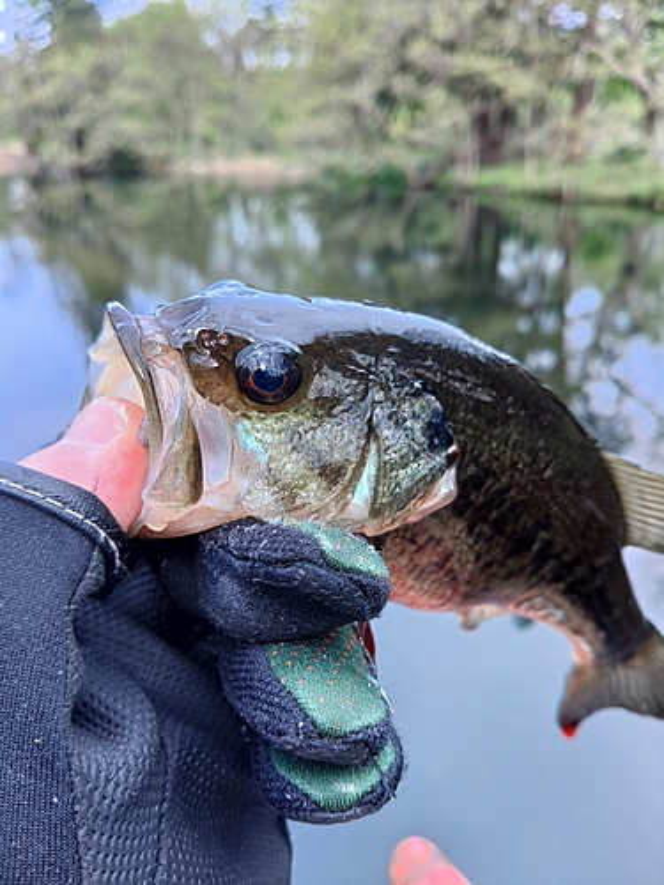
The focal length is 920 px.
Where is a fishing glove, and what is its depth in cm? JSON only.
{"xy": [298, 661], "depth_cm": 18.8}
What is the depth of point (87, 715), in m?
0.178
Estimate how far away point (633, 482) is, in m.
0.255
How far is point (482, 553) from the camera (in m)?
0.234
